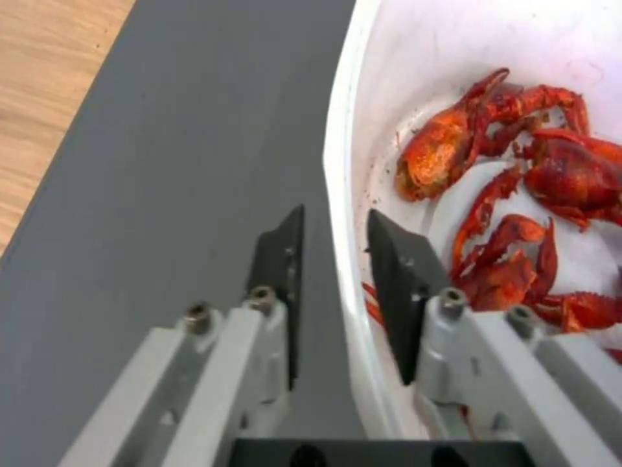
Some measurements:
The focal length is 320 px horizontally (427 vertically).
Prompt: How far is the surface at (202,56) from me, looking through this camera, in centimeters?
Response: The depth is 20.9 cm.

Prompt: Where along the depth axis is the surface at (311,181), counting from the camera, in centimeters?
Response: The surface at (311,181) sits about 19.1 cm away.

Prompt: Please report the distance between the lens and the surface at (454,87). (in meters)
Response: Close to 0.179 m.

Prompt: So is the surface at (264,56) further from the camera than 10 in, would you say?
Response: No

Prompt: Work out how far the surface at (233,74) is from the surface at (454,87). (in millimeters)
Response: 136 mm

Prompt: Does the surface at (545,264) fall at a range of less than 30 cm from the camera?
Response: Yes

